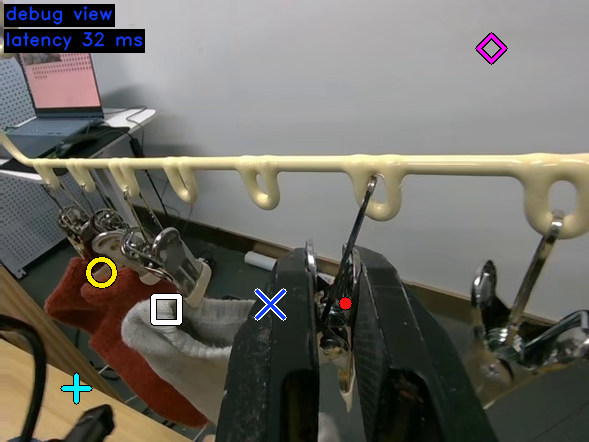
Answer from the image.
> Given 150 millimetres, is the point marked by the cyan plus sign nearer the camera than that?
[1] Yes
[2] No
[2]
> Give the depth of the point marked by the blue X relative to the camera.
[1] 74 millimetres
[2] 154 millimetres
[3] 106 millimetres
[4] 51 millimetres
[1]
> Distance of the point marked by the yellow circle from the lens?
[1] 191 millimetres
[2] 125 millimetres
[1]
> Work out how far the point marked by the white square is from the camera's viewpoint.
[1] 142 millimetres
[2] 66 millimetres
[1]
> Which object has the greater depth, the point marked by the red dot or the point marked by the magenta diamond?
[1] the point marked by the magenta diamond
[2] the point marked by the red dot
[1]
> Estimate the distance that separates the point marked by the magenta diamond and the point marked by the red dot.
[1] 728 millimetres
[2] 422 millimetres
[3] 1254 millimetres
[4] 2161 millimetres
[1]
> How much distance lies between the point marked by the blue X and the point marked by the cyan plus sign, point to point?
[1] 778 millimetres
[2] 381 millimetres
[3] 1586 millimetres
[2]
